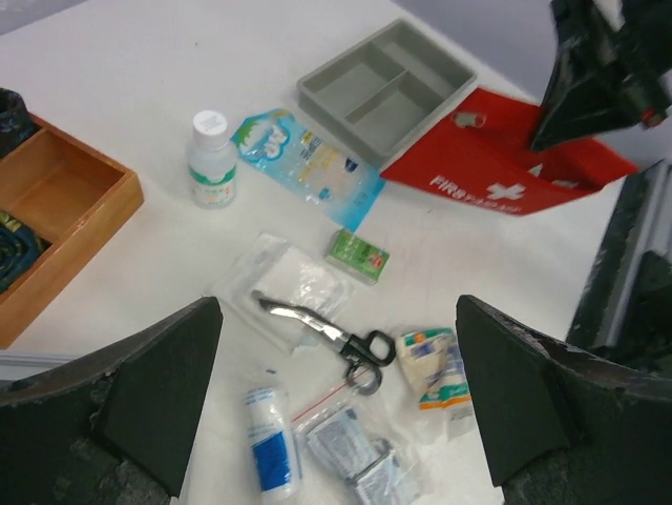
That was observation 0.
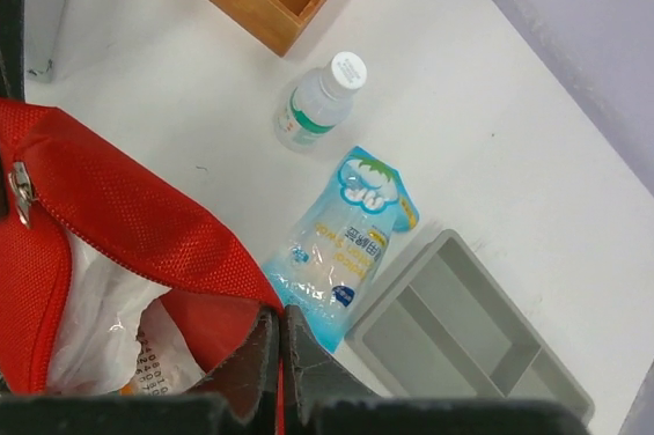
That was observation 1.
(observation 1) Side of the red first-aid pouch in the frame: left.
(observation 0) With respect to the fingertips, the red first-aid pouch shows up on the right side of the frame.
